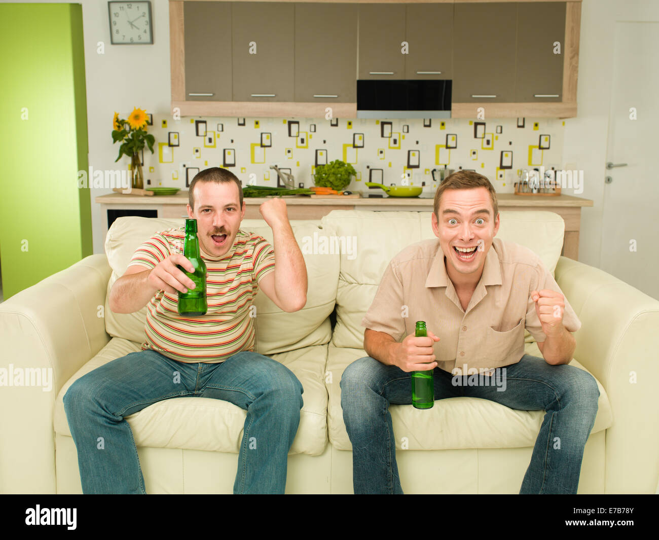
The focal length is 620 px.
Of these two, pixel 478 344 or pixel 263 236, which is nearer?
pixel 478 344

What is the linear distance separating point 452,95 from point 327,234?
241 cm

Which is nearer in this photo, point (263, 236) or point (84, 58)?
point (263, 236)

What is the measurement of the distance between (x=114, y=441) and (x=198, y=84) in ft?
10.5

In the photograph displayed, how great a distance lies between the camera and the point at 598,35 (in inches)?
177

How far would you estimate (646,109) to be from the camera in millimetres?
4562

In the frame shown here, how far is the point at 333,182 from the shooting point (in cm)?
438

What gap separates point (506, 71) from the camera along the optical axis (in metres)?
4.27

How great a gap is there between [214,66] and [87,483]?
333cm

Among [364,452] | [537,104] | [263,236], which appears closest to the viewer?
[364,452]

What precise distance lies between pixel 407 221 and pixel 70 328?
1.25m

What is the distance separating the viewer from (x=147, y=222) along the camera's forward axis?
230 cm

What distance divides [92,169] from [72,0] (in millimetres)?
1237

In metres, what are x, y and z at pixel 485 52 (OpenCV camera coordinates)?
(1.08, -1.50, 4.26)

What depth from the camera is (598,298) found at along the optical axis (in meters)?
2.01

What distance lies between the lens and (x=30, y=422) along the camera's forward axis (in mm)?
1819

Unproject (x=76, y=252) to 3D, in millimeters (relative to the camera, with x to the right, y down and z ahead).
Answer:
(-1979, -135, 4809)

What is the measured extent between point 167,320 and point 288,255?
0.42 metres

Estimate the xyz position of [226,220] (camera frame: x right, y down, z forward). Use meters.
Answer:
(-0.31, -0.15, 1.84)

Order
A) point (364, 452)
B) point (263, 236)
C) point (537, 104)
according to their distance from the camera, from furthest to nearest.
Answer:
point (537, 104), point (263, 236), point (364, 452)

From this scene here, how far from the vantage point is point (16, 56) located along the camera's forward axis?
15.1 feet

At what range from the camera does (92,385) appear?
166cm

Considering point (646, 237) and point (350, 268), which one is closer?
point (350, 268)
